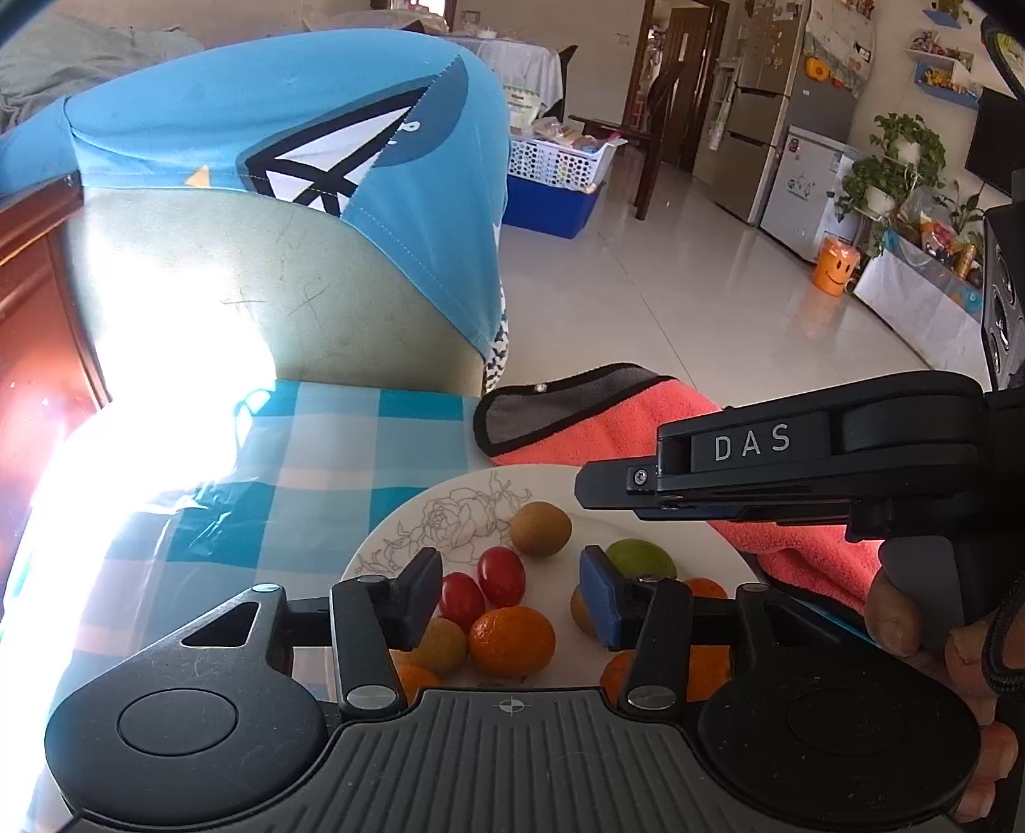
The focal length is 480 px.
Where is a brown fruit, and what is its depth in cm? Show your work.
Position in the image: (539, 530)
Opposite edges: (510, 529), (571, 529)
Span in pixels = 571 - 510 = 61 px
True span ≈ 3.0 cm
Depth = focal length * true span / span in pixels = 480 * 3.0 / 61 = 23.6 cm
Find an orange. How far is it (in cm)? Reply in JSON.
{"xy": [510, 640], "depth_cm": 17.1}
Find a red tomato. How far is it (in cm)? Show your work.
Position in the image: (500, 568)
Opposite edges: (477, 579), (525, 574)
Span in pixels = sqrt((525 - 477)^2 + (579 - 574)^2) = 48 px
True span ≈ 2.1 cm
Depth = focal length * true span / span in pixels = 480 * 2.1 / 48 = 21.0 cm
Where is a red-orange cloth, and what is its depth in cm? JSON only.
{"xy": [813, 559], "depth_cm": 21.9}
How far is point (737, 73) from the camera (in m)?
2.347
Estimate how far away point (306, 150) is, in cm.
21.1
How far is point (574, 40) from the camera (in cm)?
321.7
